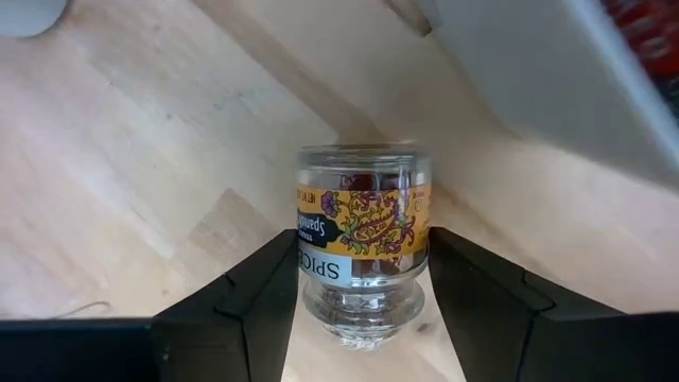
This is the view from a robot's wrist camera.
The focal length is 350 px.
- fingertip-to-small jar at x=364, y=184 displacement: Left by 0.1 inches, up by 1.0 inches, back by 0.6 inches
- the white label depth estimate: 3.6 inches
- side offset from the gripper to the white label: Left by 0.5 inches
